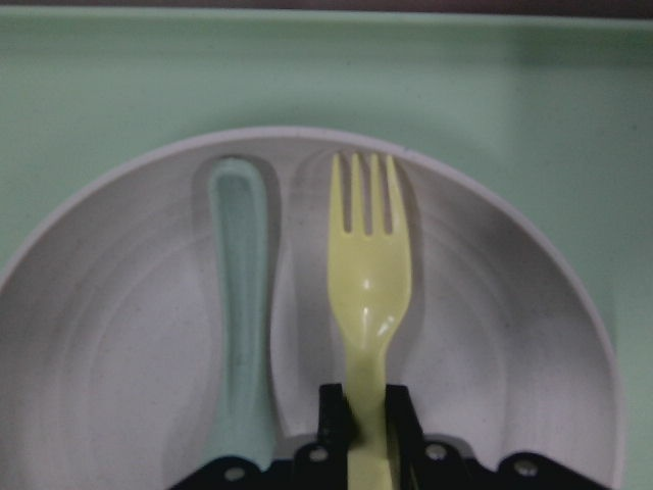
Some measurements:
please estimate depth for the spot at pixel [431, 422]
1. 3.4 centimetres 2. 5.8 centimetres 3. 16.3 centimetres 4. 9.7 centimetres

3.

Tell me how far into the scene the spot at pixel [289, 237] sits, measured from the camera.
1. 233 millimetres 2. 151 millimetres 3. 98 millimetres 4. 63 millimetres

2.

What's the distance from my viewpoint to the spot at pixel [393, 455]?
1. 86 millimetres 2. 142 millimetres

2.

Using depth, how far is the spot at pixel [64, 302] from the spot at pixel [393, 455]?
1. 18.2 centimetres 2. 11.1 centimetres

2.

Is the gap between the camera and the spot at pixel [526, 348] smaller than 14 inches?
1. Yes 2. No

1.

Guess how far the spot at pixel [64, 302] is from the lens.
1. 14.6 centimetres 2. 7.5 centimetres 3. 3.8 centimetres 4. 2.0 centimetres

1.

